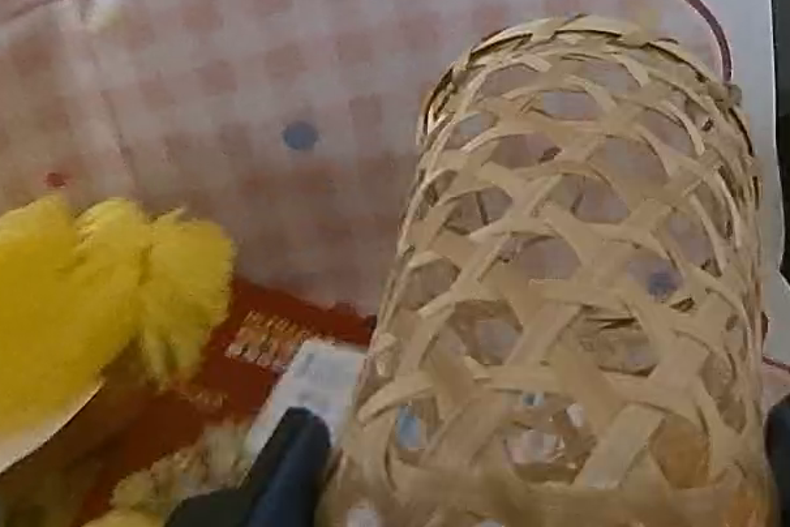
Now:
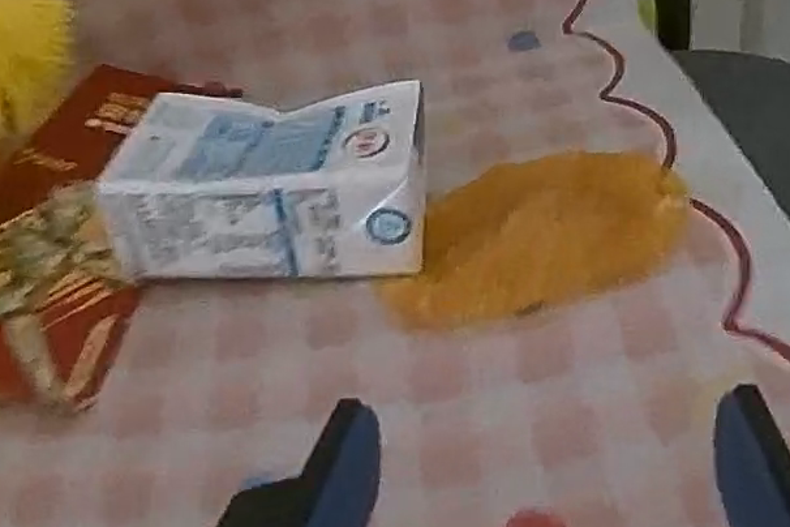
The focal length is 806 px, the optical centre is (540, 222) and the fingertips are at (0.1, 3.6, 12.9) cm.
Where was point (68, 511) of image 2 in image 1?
out of view
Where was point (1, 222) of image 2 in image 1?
[152, 461]
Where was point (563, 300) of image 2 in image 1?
out of view
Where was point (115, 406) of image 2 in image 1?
out of view
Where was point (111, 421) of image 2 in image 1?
out of view
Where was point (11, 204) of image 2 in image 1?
[158, 437]
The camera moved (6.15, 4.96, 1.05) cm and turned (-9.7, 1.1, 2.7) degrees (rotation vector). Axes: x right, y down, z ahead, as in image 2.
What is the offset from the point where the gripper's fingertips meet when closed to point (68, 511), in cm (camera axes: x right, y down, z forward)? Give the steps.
In image 1: out of view, so can't triangulate
Estimated depth ≈ 18.6 cm
Right of the camera ≈ -13.2 cm
Down from the camera ≈ 8.1 cm
Offset = (right, down, depth) - fingertips = (-13.2, 8.1, 18.6) - (0.1, 3.6, 12.9) = (-13.3, 4.5, 5.7) cm
Is that point where the fingertips would close? no
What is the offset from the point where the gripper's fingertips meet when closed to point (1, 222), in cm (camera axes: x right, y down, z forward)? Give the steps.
In image 1: (152, 461)
Lens distortion: too large to triangulate
Estimated depth ≈ 25.5 cm
Right of the camera ≈ -20.3 cm
Down from the camera ≈ 0.0 cm
Offset = (right, down, depth) - fingertips = (-20.3, 0.0, 25.5) - (0.1, 3.6, 12.9) = (-20.4, -3.6, 12.6) cm
Is that point where the fingertips would close? no
